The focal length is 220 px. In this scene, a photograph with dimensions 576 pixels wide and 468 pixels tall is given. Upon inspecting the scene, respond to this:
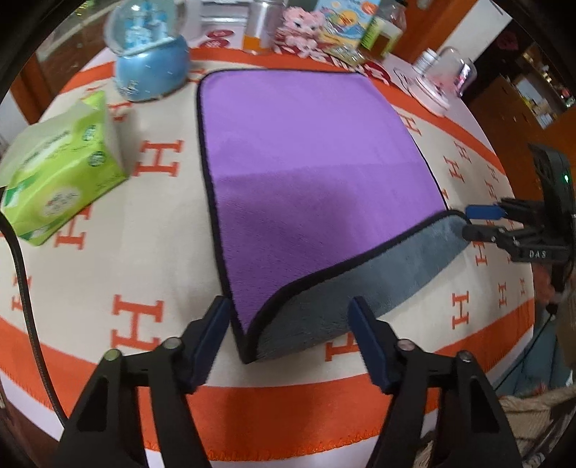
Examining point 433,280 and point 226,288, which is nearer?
point 226,288

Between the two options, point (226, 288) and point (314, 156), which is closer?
point (226, 288)

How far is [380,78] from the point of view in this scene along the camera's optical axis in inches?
13.12

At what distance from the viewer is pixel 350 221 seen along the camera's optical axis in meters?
0.197

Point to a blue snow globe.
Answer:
[151, 54]

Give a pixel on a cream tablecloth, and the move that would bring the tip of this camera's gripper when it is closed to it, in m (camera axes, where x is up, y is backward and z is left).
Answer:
[169,237], offset (0.040, -0.028, 0.093)

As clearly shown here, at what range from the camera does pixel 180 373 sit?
60mm

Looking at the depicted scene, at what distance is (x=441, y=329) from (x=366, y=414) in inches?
4.99

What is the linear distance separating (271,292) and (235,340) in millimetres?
45

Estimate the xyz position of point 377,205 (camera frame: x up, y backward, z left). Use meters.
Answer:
(0.039, -0.211, -0.092)

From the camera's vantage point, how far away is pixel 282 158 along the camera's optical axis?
0.651ft

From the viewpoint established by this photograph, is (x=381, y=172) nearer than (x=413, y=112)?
Yes

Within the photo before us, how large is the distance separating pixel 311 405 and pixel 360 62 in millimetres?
562

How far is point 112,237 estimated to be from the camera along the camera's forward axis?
14.5cm

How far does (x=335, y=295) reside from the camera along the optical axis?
155 mm

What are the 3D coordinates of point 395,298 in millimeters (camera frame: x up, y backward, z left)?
(-48, -175, -96)

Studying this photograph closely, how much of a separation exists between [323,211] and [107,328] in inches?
8.33

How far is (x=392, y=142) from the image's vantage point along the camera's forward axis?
250mm

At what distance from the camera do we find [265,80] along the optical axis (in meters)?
0.229
